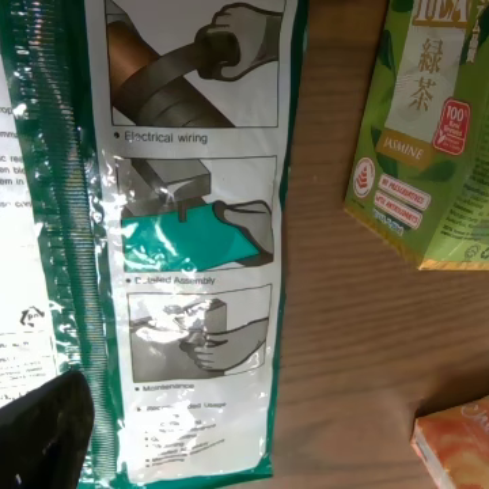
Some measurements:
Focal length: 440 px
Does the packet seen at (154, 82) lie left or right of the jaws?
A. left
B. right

A

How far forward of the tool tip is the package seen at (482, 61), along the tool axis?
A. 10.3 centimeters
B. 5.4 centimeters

B

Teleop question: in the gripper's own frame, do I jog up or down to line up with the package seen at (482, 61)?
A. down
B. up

B

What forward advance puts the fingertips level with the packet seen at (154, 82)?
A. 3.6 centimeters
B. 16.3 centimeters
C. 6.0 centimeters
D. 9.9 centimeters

C

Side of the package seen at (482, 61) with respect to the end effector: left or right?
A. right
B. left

A

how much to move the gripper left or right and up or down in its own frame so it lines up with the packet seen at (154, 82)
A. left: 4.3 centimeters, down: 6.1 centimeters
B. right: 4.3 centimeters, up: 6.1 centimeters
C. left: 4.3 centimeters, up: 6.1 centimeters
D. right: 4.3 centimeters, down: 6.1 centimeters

C

